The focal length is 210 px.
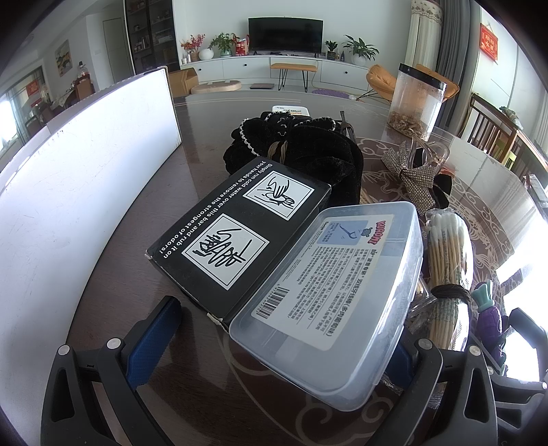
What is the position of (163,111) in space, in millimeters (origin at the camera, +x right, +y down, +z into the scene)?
(-108, -129, 168)

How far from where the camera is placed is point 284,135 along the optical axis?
140 millimetres

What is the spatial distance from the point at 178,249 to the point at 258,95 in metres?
0.361

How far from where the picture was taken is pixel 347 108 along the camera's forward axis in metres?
0.304

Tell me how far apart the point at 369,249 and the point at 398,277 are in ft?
0.055

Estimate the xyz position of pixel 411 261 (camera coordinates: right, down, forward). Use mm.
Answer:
(59, 10, 73)

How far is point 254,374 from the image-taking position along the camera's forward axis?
90mm

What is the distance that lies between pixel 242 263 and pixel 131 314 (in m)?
0.085

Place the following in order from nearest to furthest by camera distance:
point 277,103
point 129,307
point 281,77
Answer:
1. point 129,307
2. point 277,103
3. point 281,77

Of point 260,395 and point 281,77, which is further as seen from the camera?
point 281,77

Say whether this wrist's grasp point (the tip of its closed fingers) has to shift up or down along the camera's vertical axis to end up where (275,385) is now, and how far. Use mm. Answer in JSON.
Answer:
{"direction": "down", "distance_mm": 39}

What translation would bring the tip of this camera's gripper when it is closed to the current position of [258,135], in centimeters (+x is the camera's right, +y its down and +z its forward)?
(-0.8, -11.2, 1.5)

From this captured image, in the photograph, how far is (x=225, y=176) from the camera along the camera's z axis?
0.585 ft

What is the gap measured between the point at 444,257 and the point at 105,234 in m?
0.247

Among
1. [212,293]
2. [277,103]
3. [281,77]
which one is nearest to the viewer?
[212,293]

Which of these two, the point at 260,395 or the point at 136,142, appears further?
the point at 136,142

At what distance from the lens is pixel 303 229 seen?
106 millimetres

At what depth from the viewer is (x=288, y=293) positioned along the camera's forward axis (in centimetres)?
7.8

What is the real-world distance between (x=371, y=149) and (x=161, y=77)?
0.247 metres

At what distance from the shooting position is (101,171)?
0.115 metres

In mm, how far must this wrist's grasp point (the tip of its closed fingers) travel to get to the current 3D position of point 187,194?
105

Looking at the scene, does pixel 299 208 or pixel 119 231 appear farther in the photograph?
pixel 119 231

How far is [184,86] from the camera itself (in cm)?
185.3

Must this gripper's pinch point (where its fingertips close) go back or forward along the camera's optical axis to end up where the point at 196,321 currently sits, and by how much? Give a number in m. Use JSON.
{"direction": "back", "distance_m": 0.024}

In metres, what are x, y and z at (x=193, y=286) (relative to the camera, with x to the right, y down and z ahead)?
(-0.032, 0.020, 0.083)

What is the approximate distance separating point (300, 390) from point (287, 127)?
175 millimetres

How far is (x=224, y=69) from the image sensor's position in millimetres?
1921
